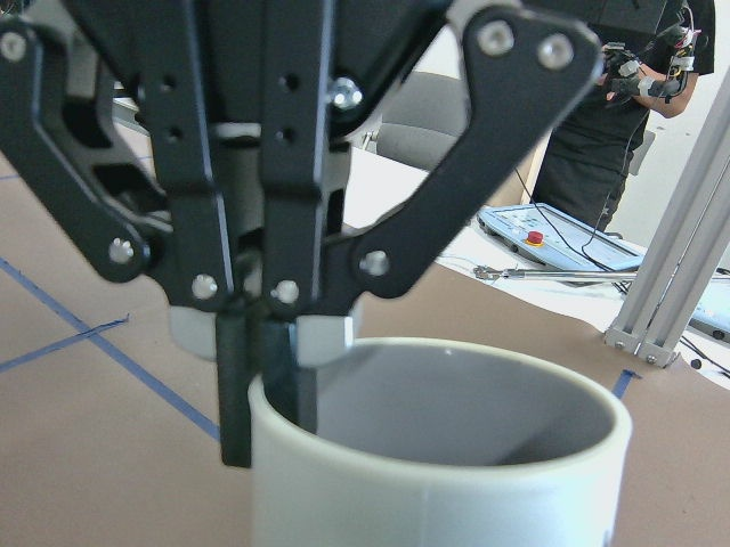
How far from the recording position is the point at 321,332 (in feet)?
0.403

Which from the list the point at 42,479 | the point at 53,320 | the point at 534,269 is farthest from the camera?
the point at 534,269

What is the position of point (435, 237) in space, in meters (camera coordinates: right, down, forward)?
(0.014, -0.007, 0.107)

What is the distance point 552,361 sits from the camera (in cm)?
54.5

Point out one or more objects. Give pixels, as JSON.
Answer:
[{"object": "person", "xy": [605, 103]}]

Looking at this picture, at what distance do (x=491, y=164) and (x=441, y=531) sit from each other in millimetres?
67

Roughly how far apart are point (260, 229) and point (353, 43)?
0.049 meters

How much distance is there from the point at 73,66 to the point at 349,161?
6.5 centimetres

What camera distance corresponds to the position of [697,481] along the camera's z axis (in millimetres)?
423

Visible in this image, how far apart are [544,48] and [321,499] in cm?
9.0

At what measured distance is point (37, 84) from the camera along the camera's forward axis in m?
0.111

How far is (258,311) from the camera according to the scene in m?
0.127

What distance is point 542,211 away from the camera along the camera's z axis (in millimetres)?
1190

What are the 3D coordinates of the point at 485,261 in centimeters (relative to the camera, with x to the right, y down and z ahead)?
(22.0, -1.9, 97.7)

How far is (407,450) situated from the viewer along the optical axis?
16.1 cm

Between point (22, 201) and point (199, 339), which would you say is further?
point (22, 201)

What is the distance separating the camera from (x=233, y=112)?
4.49 inches
